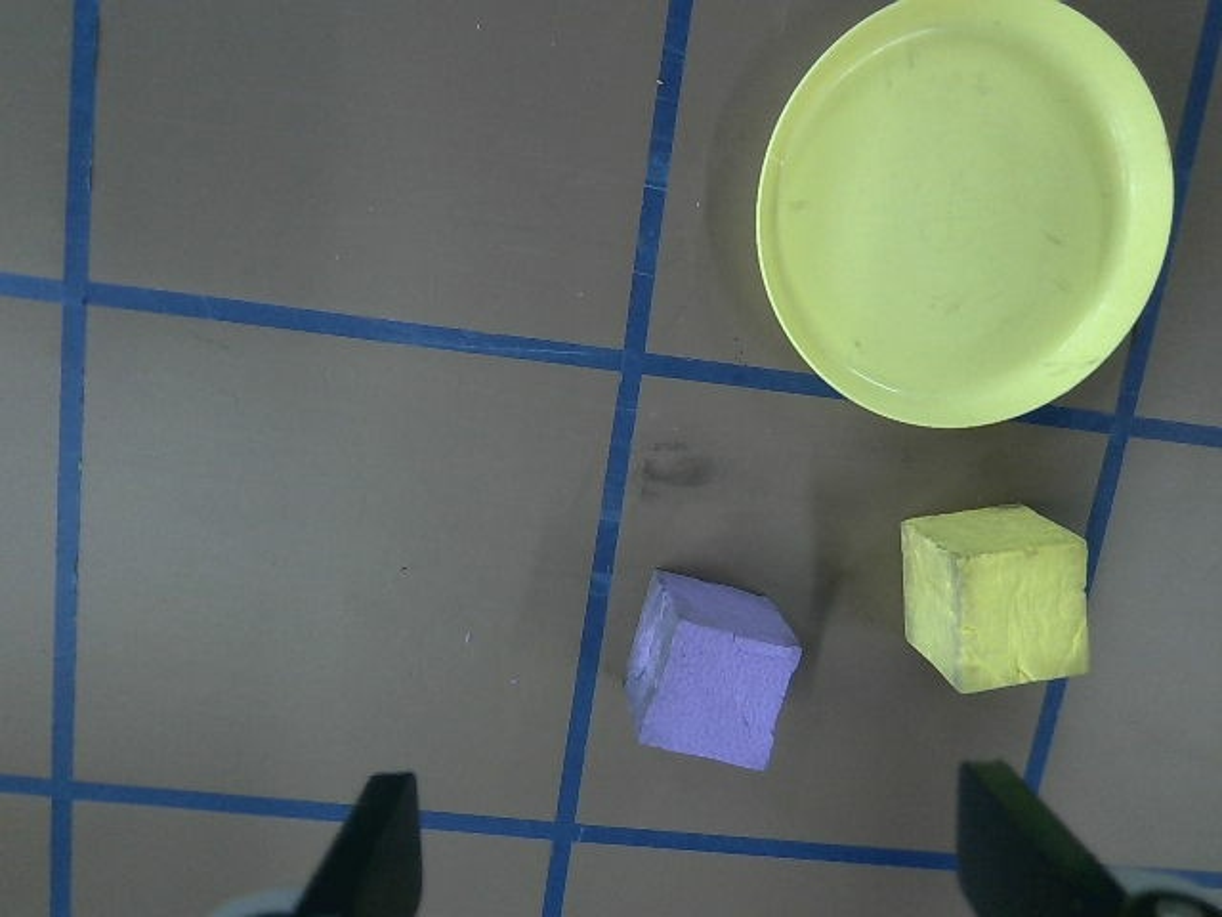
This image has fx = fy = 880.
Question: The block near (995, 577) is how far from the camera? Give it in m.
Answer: About 0.369 m.

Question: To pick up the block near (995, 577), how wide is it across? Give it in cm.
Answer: About 7.6 cm.

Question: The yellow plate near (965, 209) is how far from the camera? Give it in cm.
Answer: About 39.4 cm.

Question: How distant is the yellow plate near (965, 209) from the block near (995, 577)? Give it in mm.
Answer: About 163 mm.

